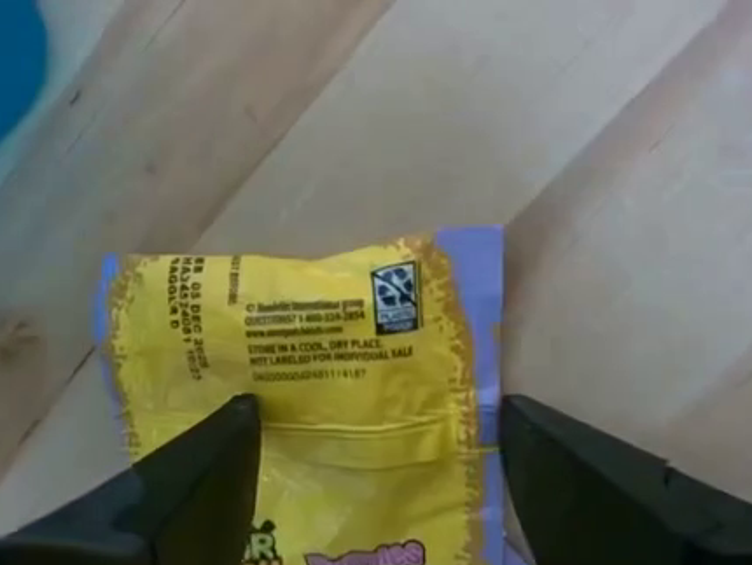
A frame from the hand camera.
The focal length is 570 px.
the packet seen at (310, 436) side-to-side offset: Left: 1.4 centimeters
